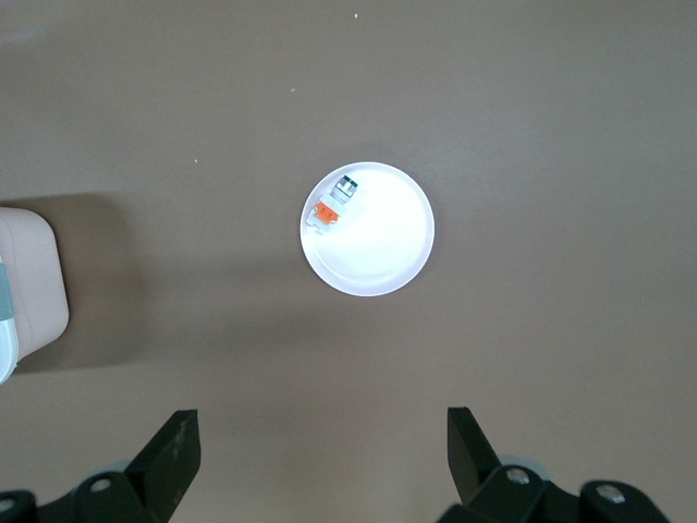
[request] Check whether the pink plate measures more than 14 centimetres from side to side. Yes or no?
[reply] Yes.
[request] So how far away from us is the box in this picture? Tell me briefly.
[reply] About 52 centimetres.
